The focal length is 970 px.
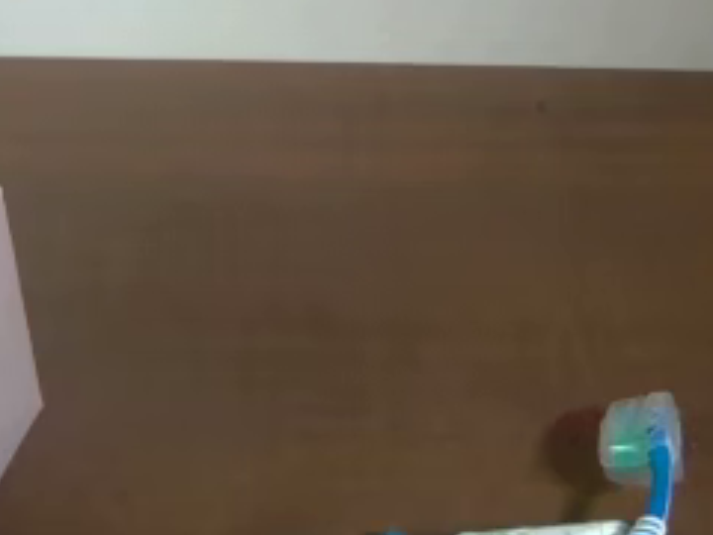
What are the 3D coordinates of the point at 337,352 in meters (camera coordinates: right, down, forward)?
(-0.008, 0.032, 0.383)

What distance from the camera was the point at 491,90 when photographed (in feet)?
1.941

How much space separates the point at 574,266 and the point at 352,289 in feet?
0.332

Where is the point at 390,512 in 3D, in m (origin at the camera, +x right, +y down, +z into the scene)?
(0.010, 0.078, 0.319)

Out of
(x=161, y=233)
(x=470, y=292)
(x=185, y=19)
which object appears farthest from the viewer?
(x=185, y=19)

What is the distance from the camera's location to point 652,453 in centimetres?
29.8

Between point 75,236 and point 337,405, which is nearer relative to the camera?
point 337,405

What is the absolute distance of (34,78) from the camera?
0.594 meters

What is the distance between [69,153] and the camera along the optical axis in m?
0.512

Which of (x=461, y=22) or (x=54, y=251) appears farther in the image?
(x=461, y=22)

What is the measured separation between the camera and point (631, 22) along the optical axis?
1.989 ft

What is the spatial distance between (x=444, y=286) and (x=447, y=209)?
6.6cm

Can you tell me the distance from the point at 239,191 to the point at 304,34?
0.171 m

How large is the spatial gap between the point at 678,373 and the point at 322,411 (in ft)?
0.453

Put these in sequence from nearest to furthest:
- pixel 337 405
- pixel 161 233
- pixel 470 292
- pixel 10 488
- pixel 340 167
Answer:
1. pixel 10 488
2. pixel 337 405
3. pixel 470 292
4. pixel 161 233
5. pixel 340 167

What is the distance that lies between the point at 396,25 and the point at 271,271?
0.806ft

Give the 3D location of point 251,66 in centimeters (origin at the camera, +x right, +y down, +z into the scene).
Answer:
(-6.9, -13.0, 61.5)

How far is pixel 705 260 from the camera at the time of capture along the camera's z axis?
0.445 meters

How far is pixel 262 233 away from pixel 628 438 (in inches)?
8.09

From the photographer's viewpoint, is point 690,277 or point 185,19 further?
point 185,19

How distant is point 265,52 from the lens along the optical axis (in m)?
0.617

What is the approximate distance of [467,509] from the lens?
1.055 ft

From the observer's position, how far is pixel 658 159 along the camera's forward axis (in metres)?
0.523
